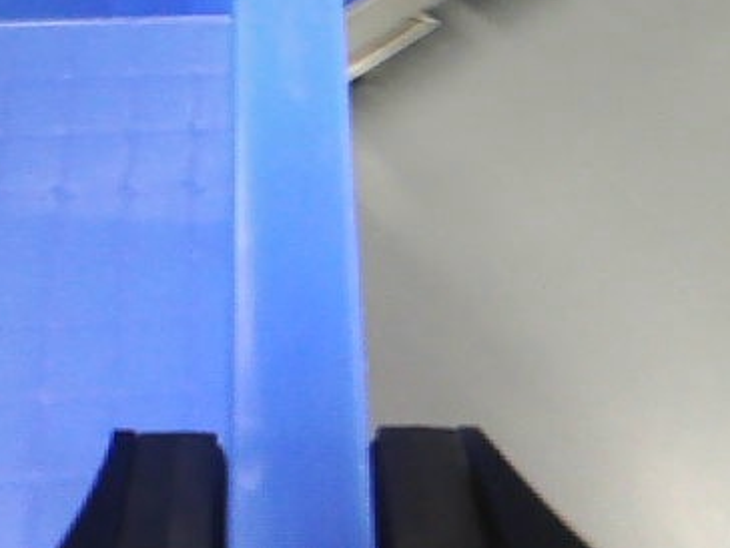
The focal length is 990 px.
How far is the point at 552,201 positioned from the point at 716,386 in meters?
0.34

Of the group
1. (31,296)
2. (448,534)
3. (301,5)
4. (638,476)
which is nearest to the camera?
(448,534)

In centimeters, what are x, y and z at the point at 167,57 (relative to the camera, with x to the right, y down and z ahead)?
(-6.5, -7.2, 32.2)

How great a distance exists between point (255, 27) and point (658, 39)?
1592mm

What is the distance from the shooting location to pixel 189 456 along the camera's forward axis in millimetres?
109

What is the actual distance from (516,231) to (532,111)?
22.5 cm

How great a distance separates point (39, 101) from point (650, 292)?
3.963ft

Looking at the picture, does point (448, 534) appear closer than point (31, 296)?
Yes

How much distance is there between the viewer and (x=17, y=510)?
25.7 cm

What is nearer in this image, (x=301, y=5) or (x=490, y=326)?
(x=301, y=5)

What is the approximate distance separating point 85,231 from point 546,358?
113.6cm

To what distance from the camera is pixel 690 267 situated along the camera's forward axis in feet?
4.67

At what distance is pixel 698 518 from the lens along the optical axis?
1.27 m

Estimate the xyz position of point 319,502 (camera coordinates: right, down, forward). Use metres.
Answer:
(-0.005, 0.025, 0.112)

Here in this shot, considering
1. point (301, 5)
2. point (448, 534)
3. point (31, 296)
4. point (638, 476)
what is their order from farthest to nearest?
point (638, 476), point (31, 296), point (301, 5), point (448, 534)

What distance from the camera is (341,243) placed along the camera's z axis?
149 millimetres

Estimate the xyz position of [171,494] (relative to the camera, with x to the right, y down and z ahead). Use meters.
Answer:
(-0.020, 0.023, 0.103)

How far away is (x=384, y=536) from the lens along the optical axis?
10.1cm

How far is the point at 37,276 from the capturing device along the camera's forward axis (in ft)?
0.93

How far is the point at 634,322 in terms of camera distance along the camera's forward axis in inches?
54.72

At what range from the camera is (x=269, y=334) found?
134mm

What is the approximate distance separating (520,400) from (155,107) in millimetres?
1080

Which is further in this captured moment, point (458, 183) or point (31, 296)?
point (458, 183)
